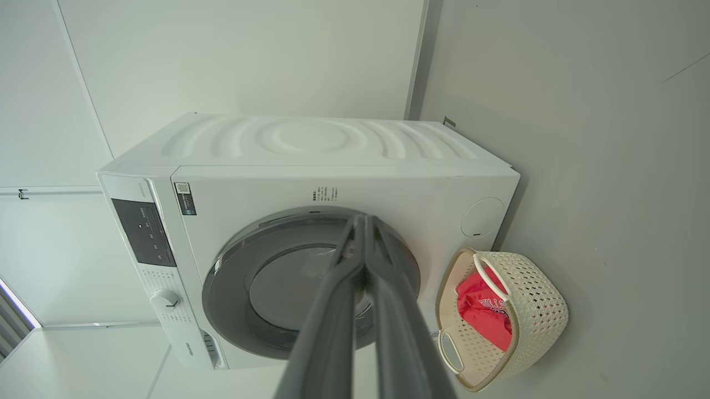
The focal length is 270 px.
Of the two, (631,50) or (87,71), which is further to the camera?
(87,71)

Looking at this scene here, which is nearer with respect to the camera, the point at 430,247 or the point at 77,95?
the point at 430,247

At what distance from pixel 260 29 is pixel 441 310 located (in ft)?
3.171

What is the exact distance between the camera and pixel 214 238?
501mm

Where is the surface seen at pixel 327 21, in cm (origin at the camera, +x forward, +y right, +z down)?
(84.7, -8.7, -63.3)

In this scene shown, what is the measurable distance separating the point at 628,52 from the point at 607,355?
0.453 meters

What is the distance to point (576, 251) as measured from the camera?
18.10 inches

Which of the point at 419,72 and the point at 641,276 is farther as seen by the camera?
the point at 419,72

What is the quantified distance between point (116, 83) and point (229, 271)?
84.6 centimetres

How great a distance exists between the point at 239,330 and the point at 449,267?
483 mm

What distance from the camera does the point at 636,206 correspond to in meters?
0.369

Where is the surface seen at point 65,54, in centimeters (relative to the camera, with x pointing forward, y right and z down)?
(78.2, -89.7, -51.9)

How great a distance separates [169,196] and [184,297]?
0.732 ft

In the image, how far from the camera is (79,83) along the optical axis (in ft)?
2.742

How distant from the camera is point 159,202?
0.444 meters

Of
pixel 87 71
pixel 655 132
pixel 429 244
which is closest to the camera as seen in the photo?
pixel 655 132

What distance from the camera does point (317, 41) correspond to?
2.858ft

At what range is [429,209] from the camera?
20.93 inches

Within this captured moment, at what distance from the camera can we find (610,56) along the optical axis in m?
0.397

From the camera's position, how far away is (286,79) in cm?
91.3

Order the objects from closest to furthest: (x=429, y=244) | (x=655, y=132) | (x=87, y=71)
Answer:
(x=655, y=132) → (x=429, y=244) → (x=87, y=71)

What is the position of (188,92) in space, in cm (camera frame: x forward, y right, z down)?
(89.6, -55.7, -43.3)

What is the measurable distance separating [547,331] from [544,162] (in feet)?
1.045
